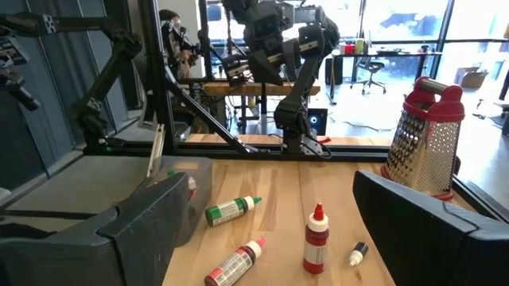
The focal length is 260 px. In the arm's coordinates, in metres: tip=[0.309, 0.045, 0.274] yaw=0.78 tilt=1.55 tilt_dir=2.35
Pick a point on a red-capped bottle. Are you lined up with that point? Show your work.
Red-capped bottle: pixel (316, 227)
Spot straight below the gripper: below the picture
Offset right in the picture ≈ 0.068 m
Offset up in the picture ≈ 0.200 m
Picture right, in the arm's axes = (cos(yaw), sin(yaw)) = (cos(0.78), sin(0.78)) = (0.711, 0.703)
Picture up, in the arm's axes = (-sin(yaw), cos(yaw)) = (-0.703, 0.711)
Move = offset right × picture right + offset up × picture up = 0.068 × (0.711, 0.703) + 0.200 × (-0.703, 0.711) = (-0.092, 0.190) m
Goal = tip + move = (0.309, 0.045) + (-0.092, 0.190) = (0.217, 0.235) m
Length of the move = √((-0.092)² + 0.190²) = 0.211 m
Lined up (within 0.02 m)? 0.211 ≥ 0.02, so no
